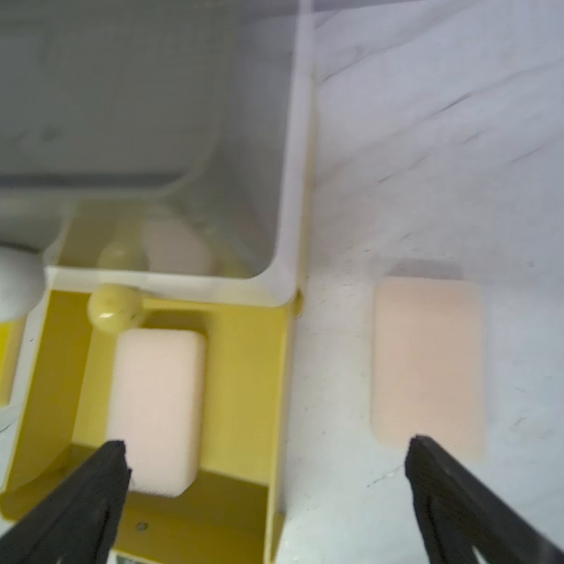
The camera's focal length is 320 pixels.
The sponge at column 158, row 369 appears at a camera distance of 9.8 inches.
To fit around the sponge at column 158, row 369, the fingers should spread 2.9 inches.
